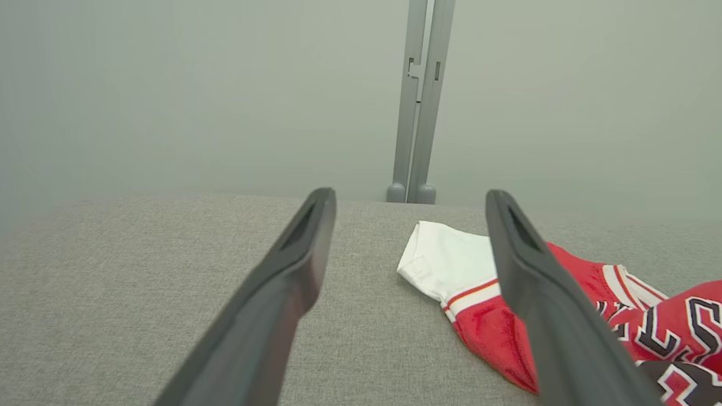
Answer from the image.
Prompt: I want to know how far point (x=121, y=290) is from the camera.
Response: roughly 32.3 cm

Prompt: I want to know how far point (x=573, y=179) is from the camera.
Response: roughly 81.3 cm

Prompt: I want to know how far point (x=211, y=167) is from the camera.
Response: roughly 78.4 cm

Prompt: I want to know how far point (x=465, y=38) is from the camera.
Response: roughly 66.5 cm

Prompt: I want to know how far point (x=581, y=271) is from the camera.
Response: roughly 34.8 cm

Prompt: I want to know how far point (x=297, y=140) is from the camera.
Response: roughly 76.0 cm

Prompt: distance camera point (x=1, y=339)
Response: roughly 28.1 cm

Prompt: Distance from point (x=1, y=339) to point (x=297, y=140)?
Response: roughly 54.3 cm

